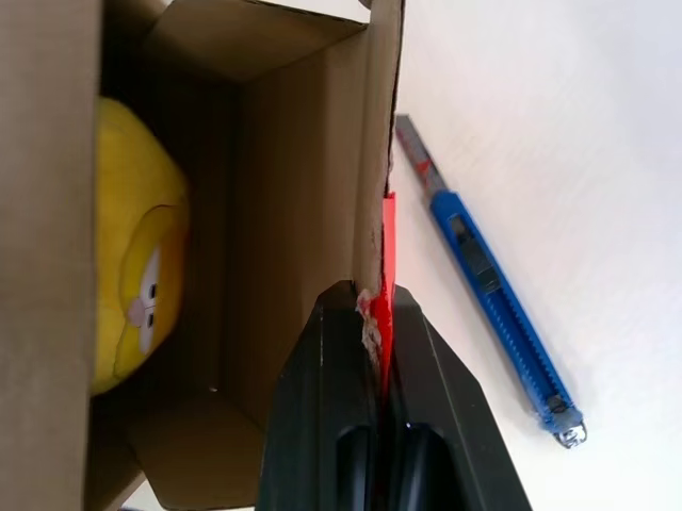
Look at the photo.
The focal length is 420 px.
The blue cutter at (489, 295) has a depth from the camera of 178 mm.
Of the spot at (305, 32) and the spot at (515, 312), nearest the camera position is the spot at (305, 32).
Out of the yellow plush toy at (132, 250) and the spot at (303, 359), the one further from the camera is the yellow plush toy at (132, 250).
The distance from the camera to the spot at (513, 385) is 192 mm.
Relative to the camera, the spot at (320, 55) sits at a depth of 106 mm.
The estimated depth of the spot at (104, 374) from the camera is 100 mm.
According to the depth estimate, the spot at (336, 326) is 71 mm from the camera.
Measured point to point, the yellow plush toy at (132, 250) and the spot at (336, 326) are 58 mm apart.
